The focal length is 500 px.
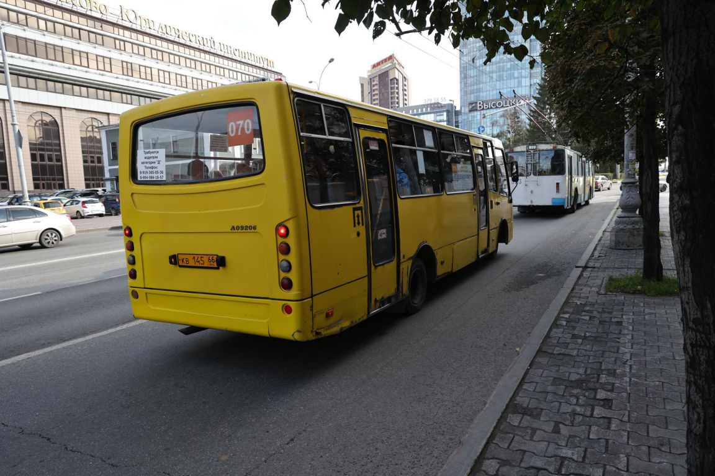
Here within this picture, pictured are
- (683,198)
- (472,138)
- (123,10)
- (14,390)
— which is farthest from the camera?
(123,10)

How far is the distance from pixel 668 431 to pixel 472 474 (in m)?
1.48

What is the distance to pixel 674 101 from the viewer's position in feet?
7.40

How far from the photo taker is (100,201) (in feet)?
126

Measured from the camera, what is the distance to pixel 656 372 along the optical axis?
14.4ft

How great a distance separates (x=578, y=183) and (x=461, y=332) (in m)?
21.8

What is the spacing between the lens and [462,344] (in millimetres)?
5625

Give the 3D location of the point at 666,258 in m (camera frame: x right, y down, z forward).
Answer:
(6.09, 0.40, 9.76)

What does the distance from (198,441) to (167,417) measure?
1.74ft

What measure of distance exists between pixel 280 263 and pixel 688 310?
123 inches

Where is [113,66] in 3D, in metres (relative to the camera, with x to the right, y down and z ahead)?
(-30.45, -21.36, 61.84)

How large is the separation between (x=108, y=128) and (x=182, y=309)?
62904 mm

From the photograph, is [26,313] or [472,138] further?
[472,138]

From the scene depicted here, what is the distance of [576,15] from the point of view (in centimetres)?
697

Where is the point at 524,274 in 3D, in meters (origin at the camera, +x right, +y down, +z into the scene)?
(3.16, 0.69, 9.41)

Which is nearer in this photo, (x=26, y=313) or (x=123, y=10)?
(x=26, y=313)

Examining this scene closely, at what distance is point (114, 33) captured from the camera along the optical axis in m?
62.6

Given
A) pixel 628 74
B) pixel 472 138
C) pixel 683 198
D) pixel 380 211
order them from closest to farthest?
1. pixel 683 198
2. pixel 380 211
3. pixel 628 74
4. pixel 472 138

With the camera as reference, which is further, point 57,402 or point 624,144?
point 624,144

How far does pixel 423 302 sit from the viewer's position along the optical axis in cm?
730

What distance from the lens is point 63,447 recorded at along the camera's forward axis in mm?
3604

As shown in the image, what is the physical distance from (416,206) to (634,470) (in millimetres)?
4220

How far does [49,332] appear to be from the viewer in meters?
6.47
